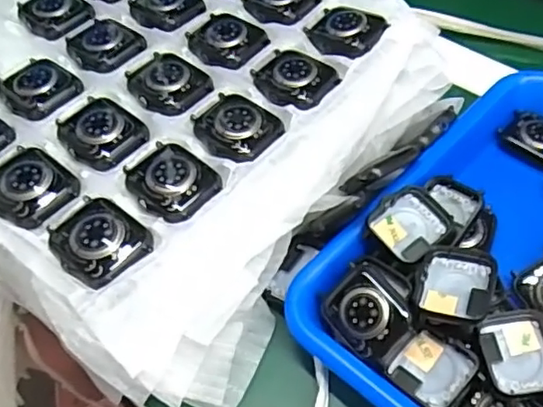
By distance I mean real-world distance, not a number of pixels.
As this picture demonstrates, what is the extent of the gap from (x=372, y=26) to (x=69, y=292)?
0.23m

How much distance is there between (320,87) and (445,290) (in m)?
0.13

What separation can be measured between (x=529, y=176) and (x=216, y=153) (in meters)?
0.19

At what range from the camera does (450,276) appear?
31.0 cm

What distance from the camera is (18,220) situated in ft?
1.02

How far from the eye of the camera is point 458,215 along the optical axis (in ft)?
1.11

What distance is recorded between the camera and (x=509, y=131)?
384mm

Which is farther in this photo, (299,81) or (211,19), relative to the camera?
(211,19)

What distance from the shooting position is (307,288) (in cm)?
31.8

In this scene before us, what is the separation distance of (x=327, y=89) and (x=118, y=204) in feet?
0.43

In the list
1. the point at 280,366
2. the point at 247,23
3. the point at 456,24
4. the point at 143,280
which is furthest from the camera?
the point at 456,24

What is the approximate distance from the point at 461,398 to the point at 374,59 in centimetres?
19.5

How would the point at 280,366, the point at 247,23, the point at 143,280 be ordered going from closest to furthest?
the point at 143,280
the point at 280,366
the point at 247,23

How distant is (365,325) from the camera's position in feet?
0.98

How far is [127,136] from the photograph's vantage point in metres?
0.34

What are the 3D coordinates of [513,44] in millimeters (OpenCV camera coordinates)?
(186, -122, 457)

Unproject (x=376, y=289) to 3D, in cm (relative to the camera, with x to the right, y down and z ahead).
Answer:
(5.3, 4.4, 30.5)

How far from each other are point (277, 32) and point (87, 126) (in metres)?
0.13

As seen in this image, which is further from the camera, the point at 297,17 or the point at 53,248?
the point at 297,17

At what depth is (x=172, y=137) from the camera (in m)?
0.33

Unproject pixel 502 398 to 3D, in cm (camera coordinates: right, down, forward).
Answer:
(10.9, 9.3, 27.7)

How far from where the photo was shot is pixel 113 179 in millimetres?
322

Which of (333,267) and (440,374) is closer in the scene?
(440,374)
